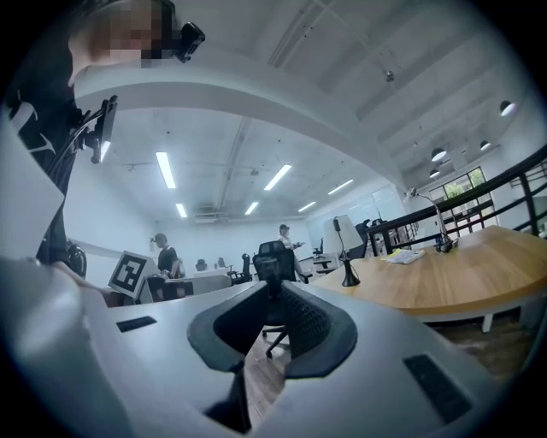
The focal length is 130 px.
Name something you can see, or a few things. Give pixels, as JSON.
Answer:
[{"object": "lamp", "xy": [346, 249]}]

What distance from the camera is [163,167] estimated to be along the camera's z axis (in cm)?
191.4

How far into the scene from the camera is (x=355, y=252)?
1.290 m

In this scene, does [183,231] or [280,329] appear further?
[183,231]

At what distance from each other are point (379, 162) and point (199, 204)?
5.899m

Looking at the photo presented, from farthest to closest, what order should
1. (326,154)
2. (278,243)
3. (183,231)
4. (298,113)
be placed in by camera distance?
(183,231) > (326,154) > (278,243) > (298,113)

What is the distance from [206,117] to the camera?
73.43 inches

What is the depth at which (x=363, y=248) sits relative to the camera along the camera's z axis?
112.3 cm

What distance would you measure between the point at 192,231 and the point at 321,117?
5.811m

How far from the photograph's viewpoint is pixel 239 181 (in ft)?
14.045

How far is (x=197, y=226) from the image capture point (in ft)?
16.930

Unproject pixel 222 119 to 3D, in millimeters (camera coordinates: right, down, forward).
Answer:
(-976, -1899, 2011)

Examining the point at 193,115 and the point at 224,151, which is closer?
the point at 193,115

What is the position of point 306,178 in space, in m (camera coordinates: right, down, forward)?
(1.342, -1.673, 5.110)

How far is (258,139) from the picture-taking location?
9.373ft

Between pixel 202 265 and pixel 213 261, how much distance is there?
58.1cm

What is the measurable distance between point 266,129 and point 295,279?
3.043 meters

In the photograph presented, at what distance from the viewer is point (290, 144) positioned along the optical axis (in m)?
3.239
